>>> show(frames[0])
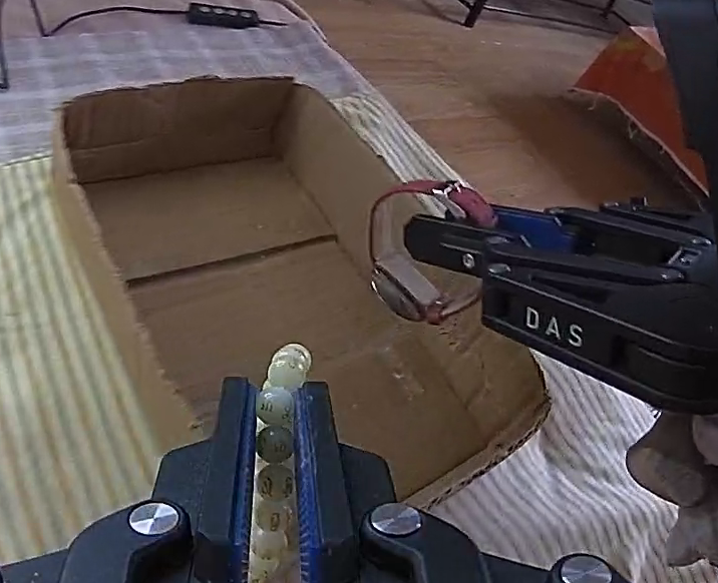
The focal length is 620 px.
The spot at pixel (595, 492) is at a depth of 34 centimetres.
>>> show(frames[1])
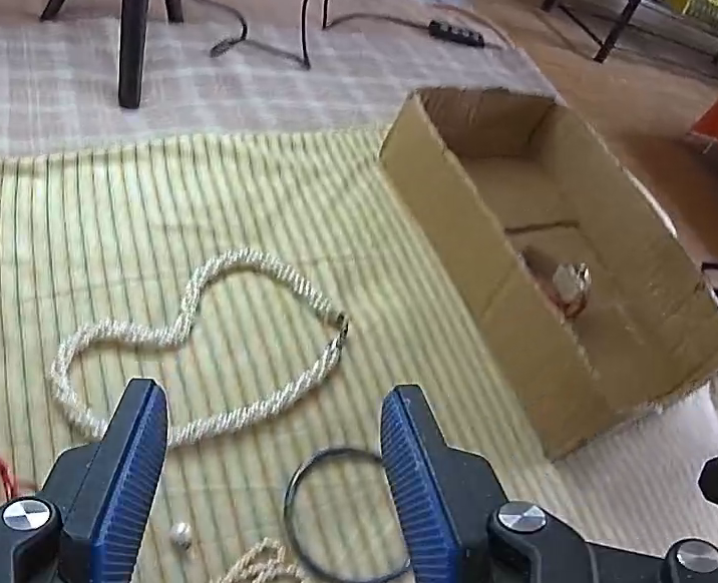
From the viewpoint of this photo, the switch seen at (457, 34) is 64 centimetres away.
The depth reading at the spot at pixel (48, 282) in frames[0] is 29 centimetres.
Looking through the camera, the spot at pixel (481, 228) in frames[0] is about 22 centimetres away.
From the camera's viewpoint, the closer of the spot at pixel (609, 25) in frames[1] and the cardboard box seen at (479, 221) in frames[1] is the cardboard box seen at (479, 221) in frames[1].
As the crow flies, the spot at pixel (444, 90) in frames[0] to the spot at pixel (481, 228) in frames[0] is 123 centimetres.
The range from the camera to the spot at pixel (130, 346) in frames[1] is 28 centimetres.
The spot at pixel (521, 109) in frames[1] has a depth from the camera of 47 centimetres.
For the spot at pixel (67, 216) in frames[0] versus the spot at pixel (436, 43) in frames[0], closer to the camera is the spot at pixel (67, 216) in frames[0].
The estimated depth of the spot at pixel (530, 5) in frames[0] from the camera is 218 centimetres.
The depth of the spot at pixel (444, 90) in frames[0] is 137 centimetres.
